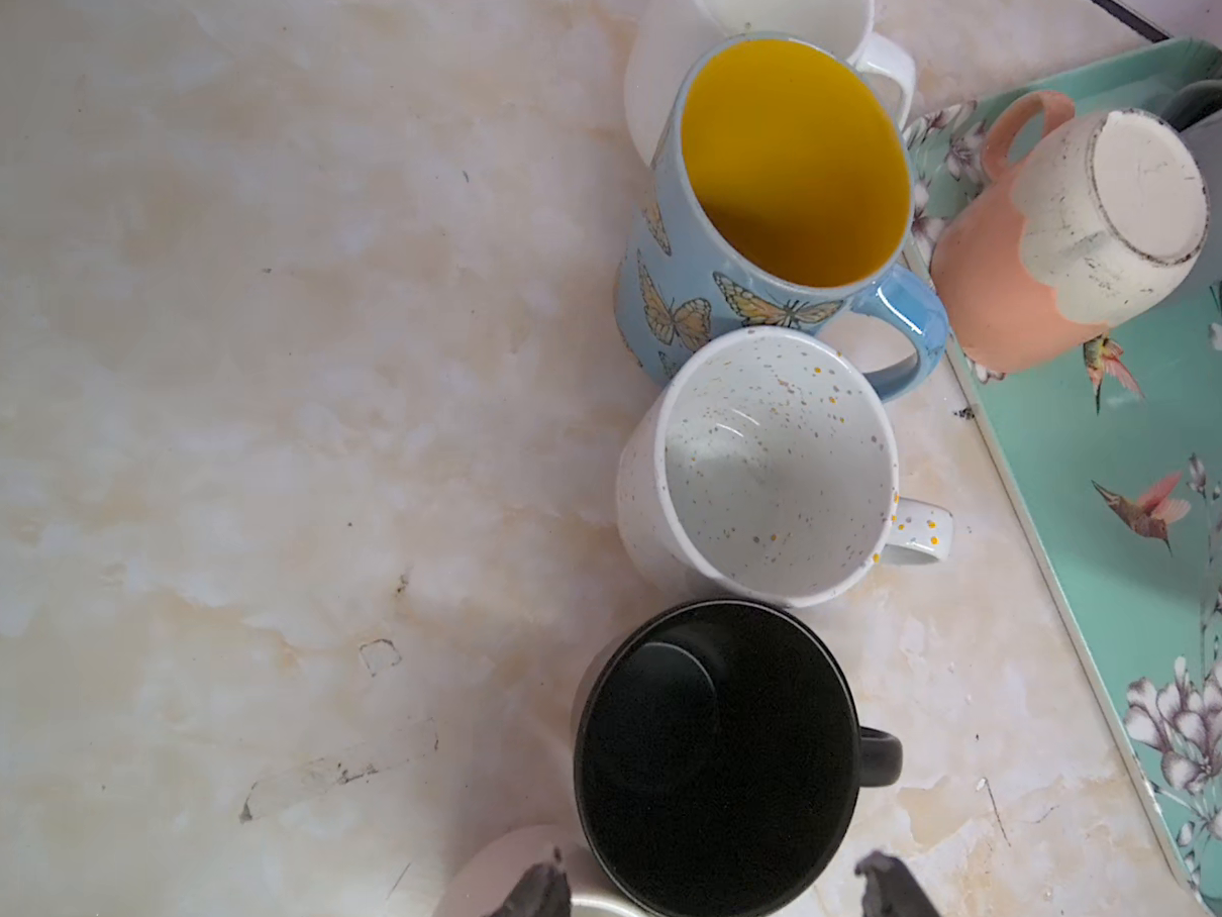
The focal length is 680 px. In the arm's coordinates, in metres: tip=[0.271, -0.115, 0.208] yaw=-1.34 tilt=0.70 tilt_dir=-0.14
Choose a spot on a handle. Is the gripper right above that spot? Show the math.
Handle: pixel (895, 300)
Where the gripper would land: (594, 783)
Error right in the image ≈ 0.098 m
Error up in the image ≈ 0.144 m
Image right, in the arm's axes = (cos(yaw), sin(yaw)) = (cos(-1.34), sin(-1.34)) = (0.229, -0.973)
Image up, in the arm's axes = (-sin(yaw), cos(yaw)) = (0.973, 0.229)
Move = error right × image right + error up × image up = 0.098 × (0.229, -0.973) + 0.144 × (0.973, 0.229) = (0.163, -0.062) m
New position = tip + move = (0.271, -0.115) + (0.163, -0.062) = (0.434, -0.177) m
Length of the move = √(0.163² + (-0.062)²) = 0.174 m
Lined up (within 0.02 m)? 0.174 ≥ 0.02, so no
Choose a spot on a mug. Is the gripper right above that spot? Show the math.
Mug: pixel (781, 143)
Where the gripper would land: (594, 783)
Error right in the image ≈ 0.064 m
Error up in the image ≈ 0.207 m
Image right, in the arm's axes = (cos(yaw), sin(yaw)) = (cos(-1.34), sin(-1.34)) = (0.229, -0.973)
Image up, in the arm's axes = (-sin(yaw), cos(yaw)) = (0.973, 0.229)
Move = error right × image right + error up × image up = 0.064 × (0.229, -0.973) + 0.207 × (0.973, 0.229) = (0.216, -0.015) m
New position = tip + move = (0.271, -0.115) + (0.216, -0.015) = (0.487, -0.130) m
Length of the move = √(0.216² + (-0.015)²) = 0.217 m
Lined up (within 0.02 m)? 0.217 ≥ 0.02, so no
